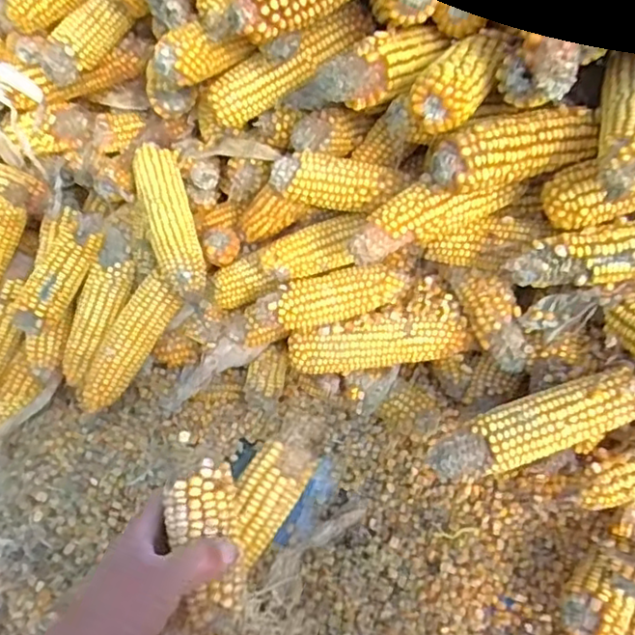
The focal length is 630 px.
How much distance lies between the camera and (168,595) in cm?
36.3

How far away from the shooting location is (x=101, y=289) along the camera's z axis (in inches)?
27.08

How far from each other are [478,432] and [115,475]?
1.263 ft

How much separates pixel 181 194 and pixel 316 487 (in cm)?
35.8

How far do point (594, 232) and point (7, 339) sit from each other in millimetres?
617

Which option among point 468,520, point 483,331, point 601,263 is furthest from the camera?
point 468,520

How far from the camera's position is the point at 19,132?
747 mm

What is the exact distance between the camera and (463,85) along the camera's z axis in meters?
0.482

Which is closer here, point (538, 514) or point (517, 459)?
point (517, 459)

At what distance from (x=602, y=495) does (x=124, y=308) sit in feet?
1.644

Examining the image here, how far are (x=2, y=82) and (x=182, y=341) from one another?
0.351 m

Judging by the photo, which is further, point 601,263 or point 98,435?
point 98,435

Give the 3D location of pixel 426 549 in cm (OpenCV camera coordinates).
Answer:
(11.4, 24.4, 66.4)

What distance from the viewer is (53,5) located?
0.643 metres

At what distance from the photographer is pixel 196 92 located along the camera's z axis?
688mm

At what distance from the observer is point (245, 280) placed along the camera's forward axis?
677 mm

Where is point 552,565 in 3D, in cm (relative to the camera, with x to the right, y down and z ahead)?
(23.4, 24.7, 62.9)

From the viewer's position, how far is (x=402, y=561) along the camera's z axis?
66.6 cm

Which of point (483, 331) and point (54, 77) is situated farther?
point (54, 77)

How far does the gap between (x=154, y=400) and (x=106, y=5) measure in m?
0.435

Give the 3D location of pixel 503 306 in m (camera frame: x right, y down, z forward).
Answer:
(0.171, -0.010, 0.583)

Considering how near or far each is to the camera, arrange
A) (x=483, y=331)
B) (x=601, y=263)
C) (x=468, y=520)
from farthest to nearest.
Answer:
1. (x=468, y=520)
2. (x=483, y=331)
3. (x=601, y=263)

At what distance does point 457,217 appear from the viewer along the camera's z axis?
54.8 cm
